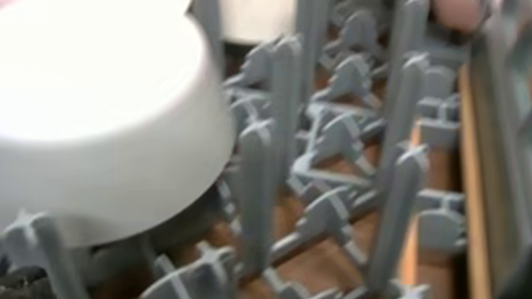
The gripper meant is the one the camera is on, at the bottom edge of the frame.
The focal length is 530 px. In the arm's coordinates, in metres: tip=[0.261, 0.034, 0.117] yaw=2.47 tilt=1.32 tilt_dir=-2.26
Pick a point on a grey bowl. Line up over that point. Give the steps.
Grey bowl: at (83, 125)
Spot straight below the gripper: below the image
Gap right in the image ≈ -0.071 m
Gap up in the image ≈ 0.074 m
Image right, in the arm's axes = (cos(yaw), sin(yaw)) = (cos(2.47), sin(2.47)) = (-0.783, 0.622)
Image up, in the arm's axes = (-sin(yaw), cos(yaw)) = (-0.622, -0.783)
Move = gap right × image right + gap up × image up = -0.071 × (-0.783, 0.622) + 0.074 × (-0.622, -0.783) = (0.010, -0.102) m
New position = tip + move = (0.261, 0.034) + (0.010, -0.102) = (0.271, -0.068) m
Distance to move = √(0.010² + (-0.102)²) = 0.102 m
Lined up before the move (within 0.02 m)? 0.102 ≥ 0.02, so no
